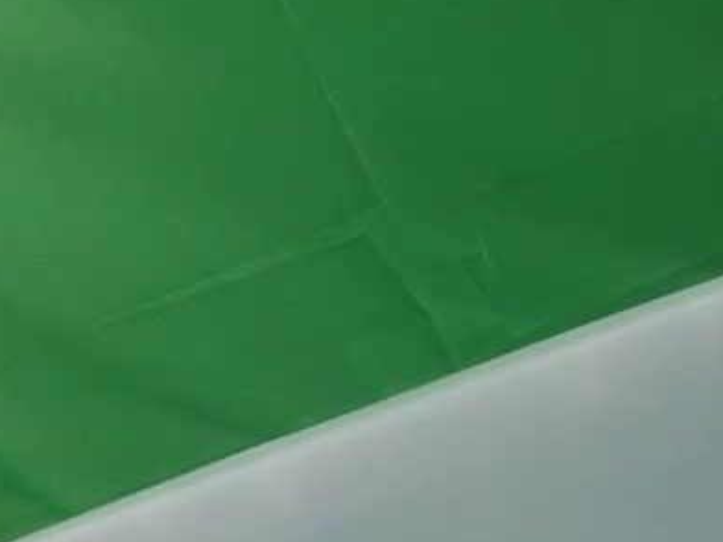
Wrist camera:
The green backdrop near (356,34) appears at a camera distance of 0.67 meters.
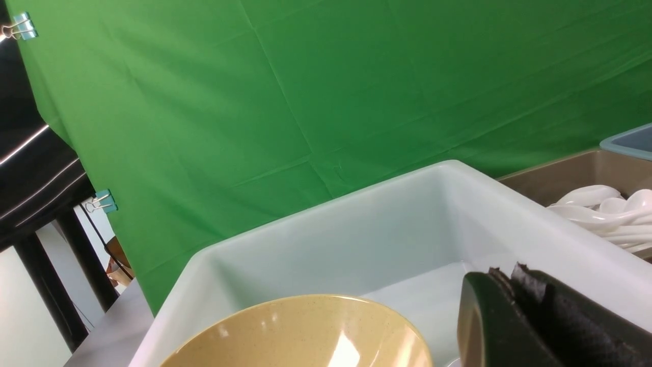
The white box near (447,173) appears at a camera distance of 0.64 meters.
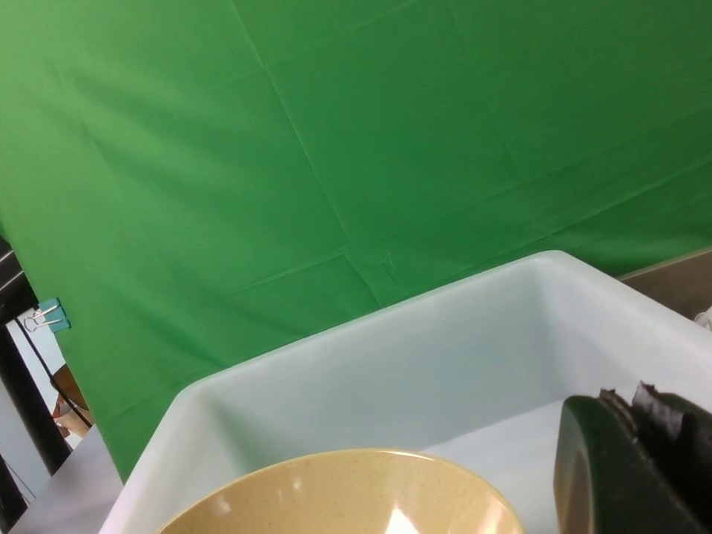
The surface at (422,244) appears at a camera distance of 0.70 meters.
